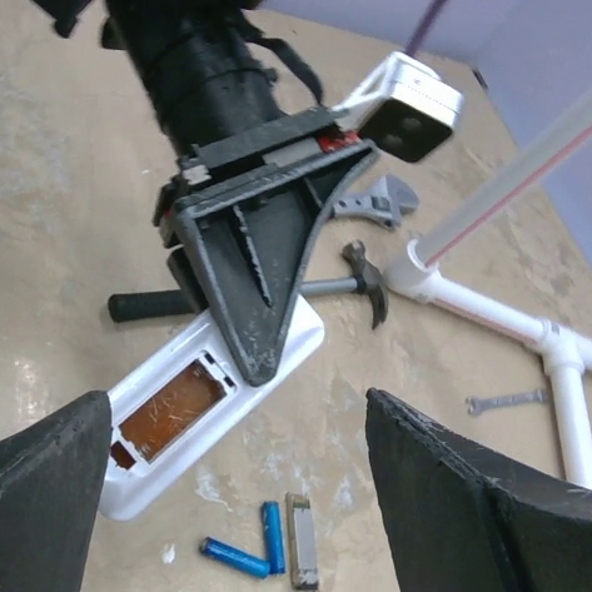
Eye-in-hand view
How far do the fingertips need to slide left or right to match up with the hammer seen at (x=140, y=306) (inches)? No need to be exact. Left 3 in.
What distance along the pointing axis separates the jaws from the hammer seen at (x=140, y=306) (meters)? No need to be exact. Around 0.17 m.
